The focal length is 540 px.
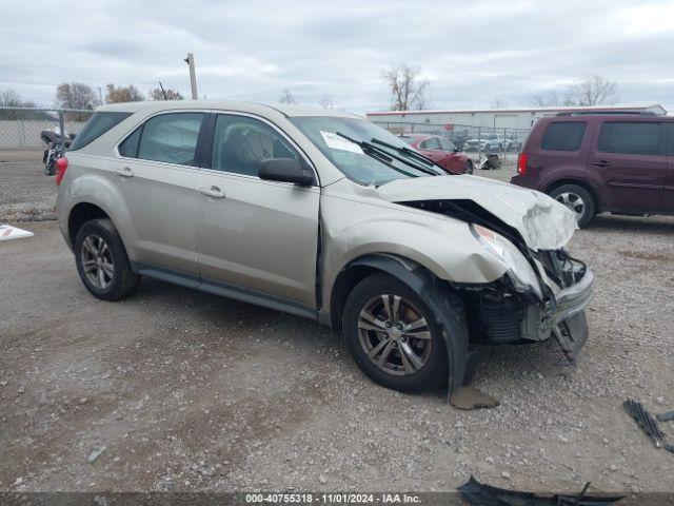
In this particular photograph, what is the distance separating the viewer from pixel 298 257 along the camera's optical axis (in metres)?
3.68

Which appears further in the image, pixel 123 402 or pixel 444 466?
pixel 123 402

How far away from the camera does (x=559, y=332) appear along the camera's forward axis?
3430 millimetres

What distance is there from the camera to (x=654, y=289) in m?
5.46

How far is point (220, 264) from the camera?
13.4ft

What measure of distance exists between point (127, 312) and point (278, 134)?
2.18 meters

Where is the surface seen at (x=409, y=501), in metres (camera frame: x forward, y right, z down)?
(2.51, 0.33, 1.15)

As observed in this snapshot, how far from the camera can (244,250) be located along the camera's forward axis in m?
3.91

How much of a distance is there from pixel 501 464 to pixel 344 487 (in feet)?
2.68

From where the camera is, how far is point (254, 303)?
160 inches

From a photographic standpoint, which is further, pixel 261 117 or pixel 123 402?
pixel 261 117

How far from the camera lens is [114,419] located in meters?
3.14

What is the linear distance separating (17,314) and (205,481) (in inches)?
121

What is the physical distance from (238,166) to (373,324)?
62.1 inches

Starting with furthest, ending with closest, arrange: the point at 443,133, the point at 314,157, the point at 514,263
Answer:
1. the point at 443,133
2. the point at 314,157
3. the point at 514,263

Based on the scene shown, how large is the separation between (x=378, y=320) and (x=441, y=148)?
51.1 feet

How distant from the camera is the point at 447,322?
3076 mm

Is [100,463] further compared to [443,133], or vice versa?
[443,133]

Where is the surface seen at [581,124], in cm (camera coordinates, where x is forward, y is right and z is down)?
(834, 376, -196)

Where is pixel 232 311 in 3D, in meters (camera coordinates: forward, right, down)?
(4.79, -0.92, 0.52)

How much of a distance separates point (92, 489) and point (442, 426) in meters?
1.83

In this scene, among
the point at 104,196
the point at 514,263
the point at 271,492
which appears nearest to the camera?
the point at 271,492

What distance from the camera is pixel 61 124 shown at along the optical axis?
9984 millimetres
